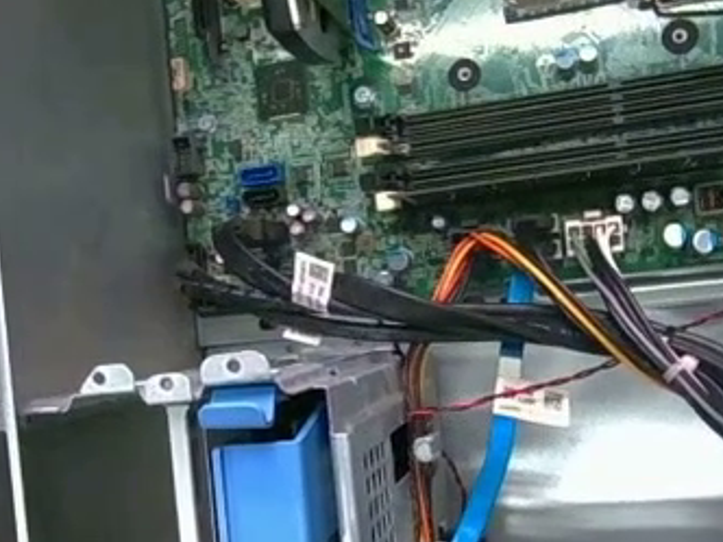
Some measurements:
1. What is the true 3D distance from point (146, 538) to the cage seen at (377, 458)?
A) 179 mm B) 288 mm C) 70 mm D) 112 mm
D
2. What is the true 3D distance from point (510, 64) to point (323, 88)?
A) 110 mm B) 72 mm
B
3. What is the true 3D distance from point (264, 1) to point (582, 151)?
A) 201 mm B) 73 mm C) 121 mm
C
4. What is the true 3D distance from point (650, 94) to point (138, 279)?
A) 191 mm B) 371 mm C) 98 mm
A
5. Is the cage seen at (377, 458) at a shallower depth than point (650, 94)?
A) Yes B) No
A
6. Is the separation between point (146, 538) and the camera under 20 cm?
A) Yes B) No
B
